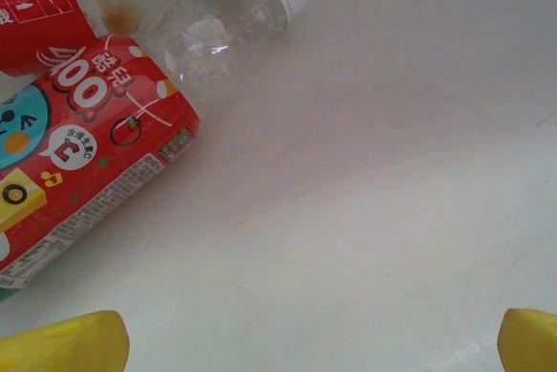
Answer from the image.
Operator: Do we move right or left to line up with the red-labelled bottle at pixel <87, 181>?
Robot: left
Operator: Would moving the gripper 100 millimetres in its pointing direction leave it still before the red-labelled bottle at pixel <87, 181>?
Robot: No
